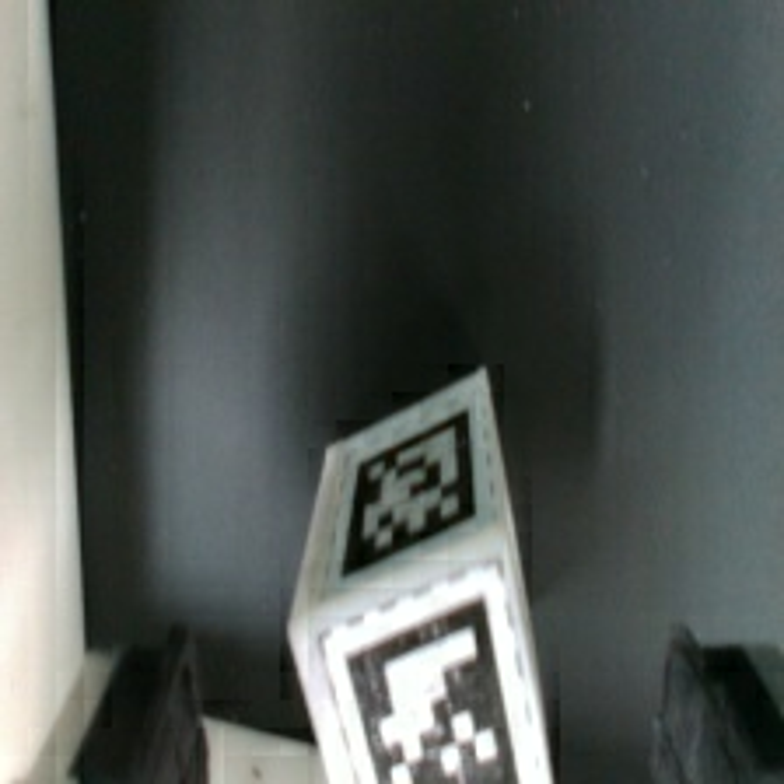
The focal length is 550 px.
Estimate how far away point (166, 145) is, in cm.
9.3
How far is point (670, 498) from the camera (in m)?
0.101
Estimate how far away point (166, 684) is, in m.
0.075
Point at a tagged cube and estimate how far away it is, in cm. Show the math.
Location: (411, 642)
Opposite edges: (294, 611), (519, 576)
Size in pixels = √((519 - 294)² + (611 - 576)²) = 228 px
True size ≈ 3.1 cm
Distance = focal length × true size / size in pixels = 550 × 3.1 / 228 = 7.5 cm
